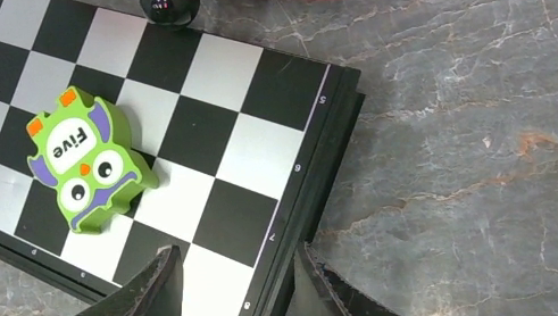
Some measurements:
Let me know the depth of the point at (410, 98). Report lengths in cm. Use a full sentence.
In camera coordinates, the point at (410, 98) has a depth of 27.3cm.
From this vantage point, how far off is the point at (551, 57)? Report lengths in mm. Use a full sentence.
The point at (551, 57) appears at a camera distance of 261mm.
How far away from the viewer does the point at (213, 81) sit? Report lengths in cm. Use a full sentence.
The point at (213, 81) sits 26.0cm from the camera.
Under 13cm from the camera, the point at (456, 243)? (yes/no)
No.
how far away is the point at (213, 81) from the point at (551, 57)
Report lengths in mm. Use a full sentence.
The distance from the point at (551, 57) to the point at (213, 81) is 171mm.
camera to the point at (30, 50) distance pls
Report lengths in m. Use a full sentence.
The point at (30, 50) is at a depth of 0.292m.
